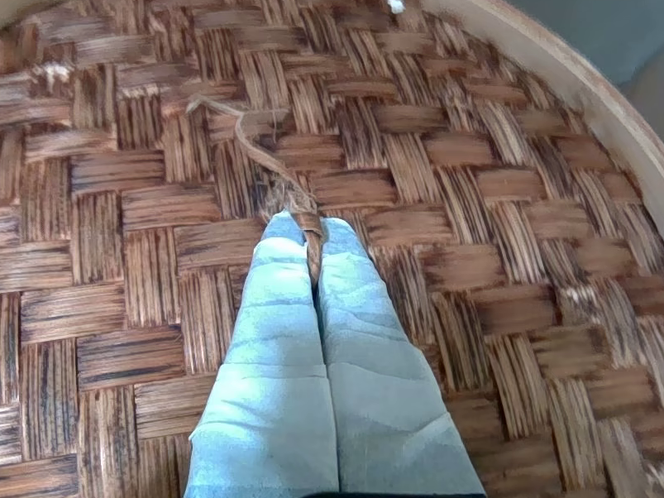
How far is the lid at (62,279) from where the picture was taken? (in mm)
126
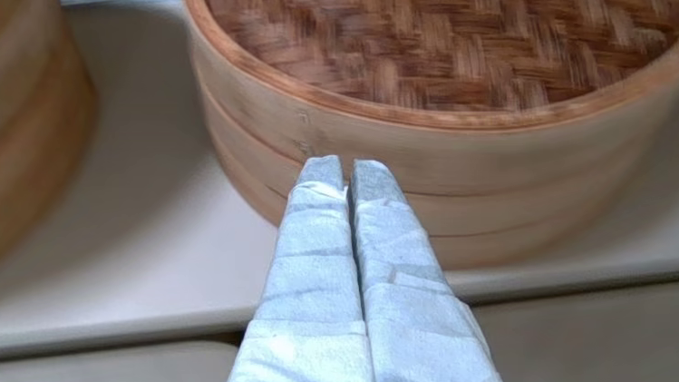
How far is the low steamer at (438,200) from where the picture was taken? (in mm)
266
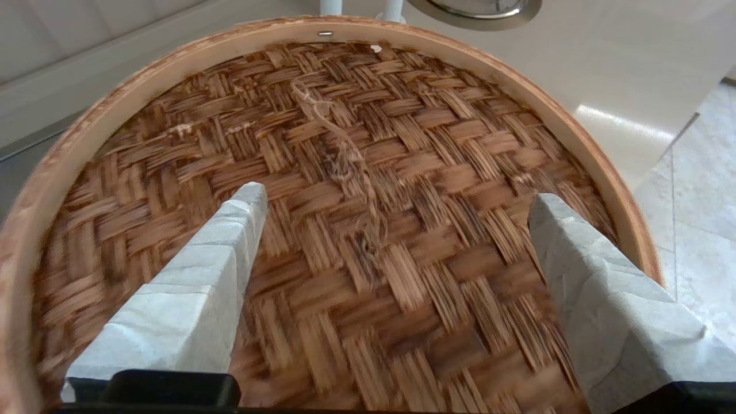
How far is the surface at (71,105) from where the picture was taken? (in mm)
549
